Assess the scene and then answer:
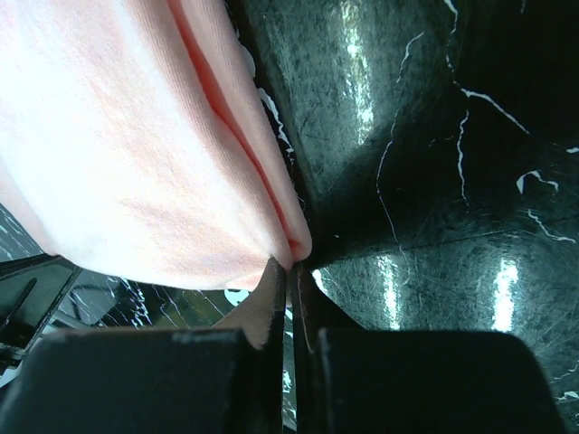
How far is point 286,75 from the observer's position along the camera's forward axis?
0.325ft

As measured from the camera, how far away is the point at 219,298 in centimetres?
21.3

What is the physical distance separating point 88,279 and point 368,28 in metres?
0.352

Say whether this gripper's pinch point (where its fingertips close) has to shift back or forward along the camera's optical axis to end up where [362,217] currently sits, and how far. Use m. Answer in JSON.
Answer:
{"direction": "back", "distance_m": 0.032}

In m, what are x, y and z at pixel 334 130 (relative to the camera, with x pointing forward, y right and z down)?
(0.102, 0.012, -0.026)

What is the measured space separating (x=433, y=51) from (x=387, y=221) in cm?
5.2

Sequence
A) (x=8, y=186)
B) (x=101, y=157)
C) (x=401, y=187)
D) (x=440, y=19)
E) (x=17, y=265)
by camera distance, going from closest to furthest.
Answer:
(x=440, y=19) < (x=401, y=187) < (x=101, y=157) < (x=8, y=186) < (x=17, y=265)

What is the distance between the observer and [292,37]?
3.59 inches

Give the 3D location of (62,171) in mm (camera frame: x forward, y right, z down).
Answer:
(173, -113, -24)

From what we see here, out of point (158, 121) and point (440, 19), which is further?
point (158, 121)

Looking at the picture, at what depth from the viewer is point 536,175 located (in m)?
0.082

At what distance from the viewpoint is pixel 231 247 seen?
5.79 inches

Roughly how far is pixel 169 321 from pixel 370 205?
0.236 m

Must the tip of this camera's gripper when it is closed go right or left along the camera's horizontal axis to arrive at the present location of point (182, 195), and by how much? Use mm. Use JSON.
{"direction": "left", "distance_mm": 42}

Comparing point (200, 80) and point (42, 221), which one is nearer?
point (200, 80)

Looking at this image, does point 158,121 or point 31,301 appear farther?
point 31,301

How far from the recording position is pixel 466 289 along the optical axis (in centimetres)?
11.4

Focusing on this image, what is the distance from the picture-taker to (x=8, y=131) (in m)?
0.175

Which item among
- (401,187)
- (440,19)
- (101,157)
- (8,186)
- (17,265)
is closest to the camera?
(440,19)

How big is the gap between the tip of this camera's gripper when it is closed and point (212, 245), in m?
0.034

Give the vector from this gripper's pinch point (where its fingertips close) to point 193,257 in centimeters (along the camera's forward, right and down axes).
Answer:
(1.4, -4.4, -0.3)

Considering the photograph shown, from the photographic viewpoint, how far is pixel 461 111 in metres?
0.082

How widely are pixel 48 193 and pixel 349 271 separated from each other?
0.569 feet

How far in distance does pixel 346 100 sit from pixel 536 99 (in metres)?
0.043

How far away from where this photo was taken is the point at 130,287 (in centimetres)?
28.6

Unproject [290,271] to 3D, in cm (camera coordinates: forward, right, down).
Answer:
(13.1, -0.1, 1.9)
